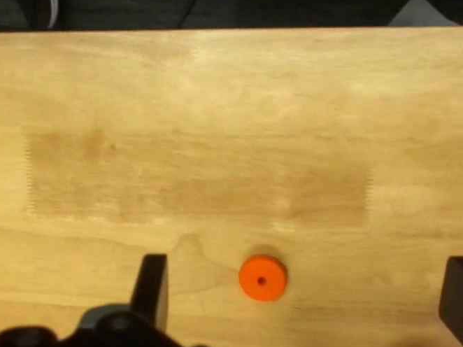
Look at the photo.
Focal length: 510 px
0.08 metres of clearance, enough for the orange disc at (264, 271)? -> Yes.
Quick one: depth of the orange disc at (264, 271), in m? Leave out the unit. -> 0.398
